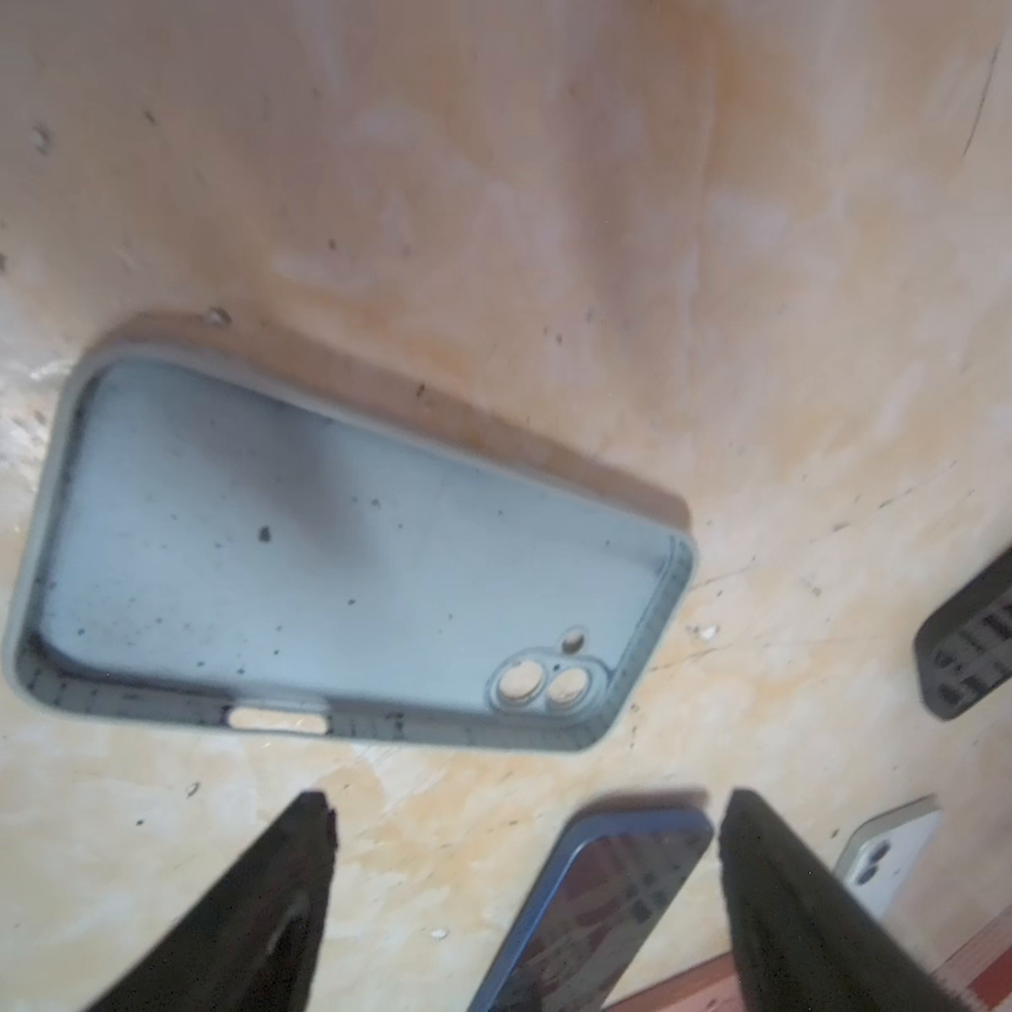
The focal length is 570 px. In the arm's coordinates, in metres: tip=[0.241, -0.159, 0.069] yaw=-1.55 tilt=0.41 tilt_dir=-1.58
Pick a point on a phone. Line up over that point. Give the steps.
Phone: at (622, 858)
Where the gripper would land: (421, 606)
Gap right in the picture ≈ 0.064 m
Gap up in the picture ≈ -0.122 m
Picture right, in the arm's axes = (cos(yaw), sin(yaw)) = (cos(-1.55), sin(-1.55)) = (0.021, -1.000)
Picture up, in the arm's axes = (-sin(yaw), cos(yaw)) = (1.000, 0.021)
Move = gap right * picture right + gap up * picture up = 0.064 * (0.021, -1.000) + (-0.122) * (1.000, 0.021) = (-0.121, -0.067) m
Goal = tip + move = (0.241, -0.159) + (-0.121, -0.067) = (0.120, -0.226) m
Length of the move = sqrt((-0.121)^2 + (-0.067)^2) = 0.138 m
Lined up before the move (within 0.02 m)? 0.138 >= 0.02, so no
